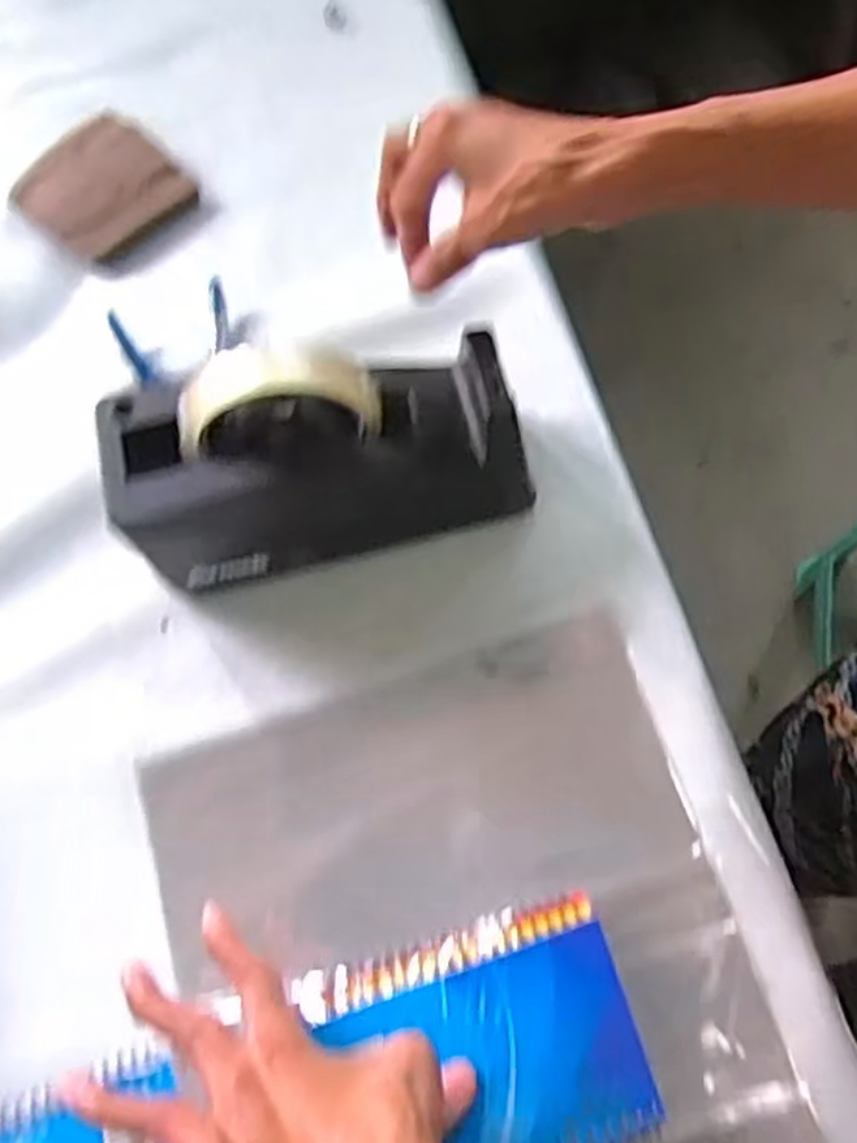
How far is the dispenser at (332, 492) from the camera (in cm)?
48.0
